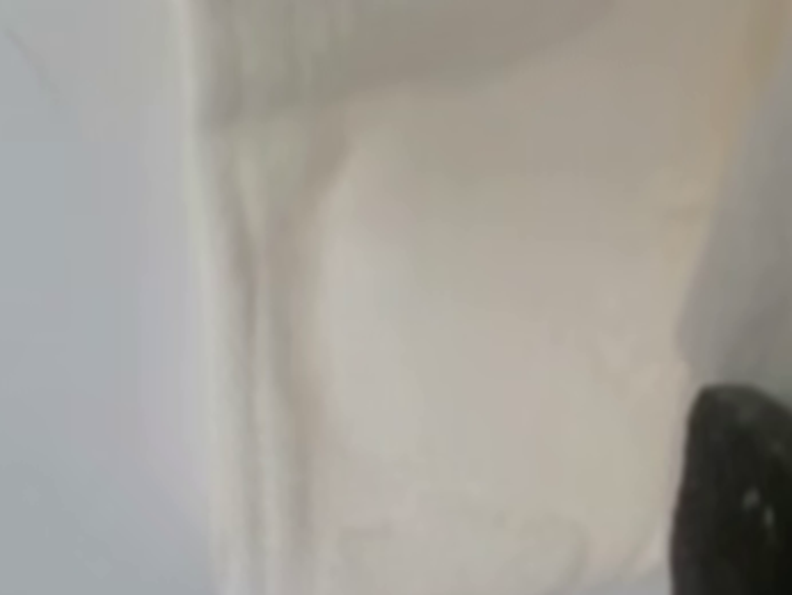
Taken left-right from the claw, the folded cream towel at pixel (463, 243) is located 0.033 m to the right.
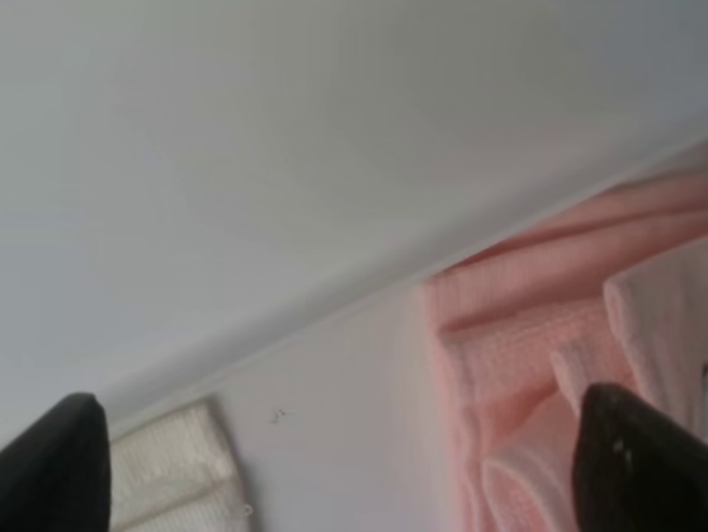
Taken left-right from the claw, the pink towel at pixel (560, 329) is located 0.068 m to the right.
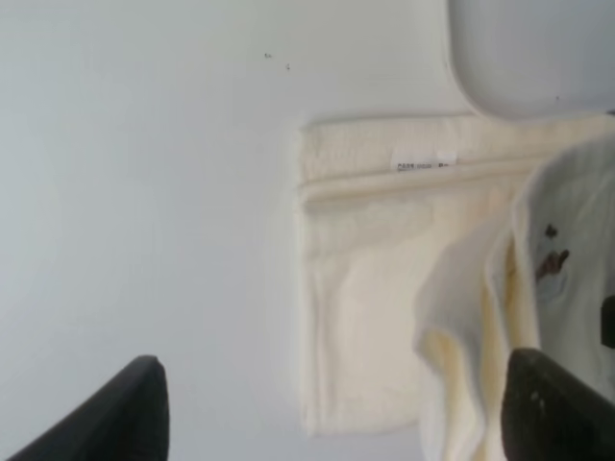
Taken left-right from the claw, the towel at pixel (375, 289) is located 0.025 m to the right.
